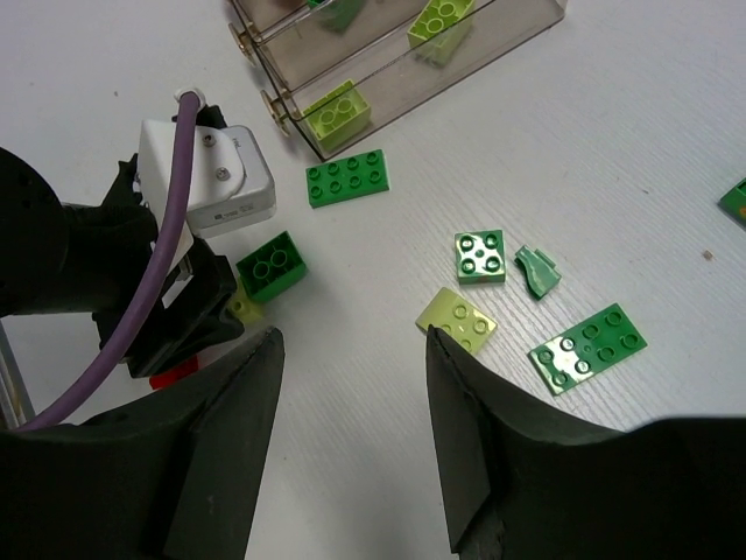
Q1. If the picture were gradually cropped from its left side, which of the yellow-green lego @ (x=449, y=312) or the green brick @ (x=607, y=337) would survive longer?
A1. the green brick

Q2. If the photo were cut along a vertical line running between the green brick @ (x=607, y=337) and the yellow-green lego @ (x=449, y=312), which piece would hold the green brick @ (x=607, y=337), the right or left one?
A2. right

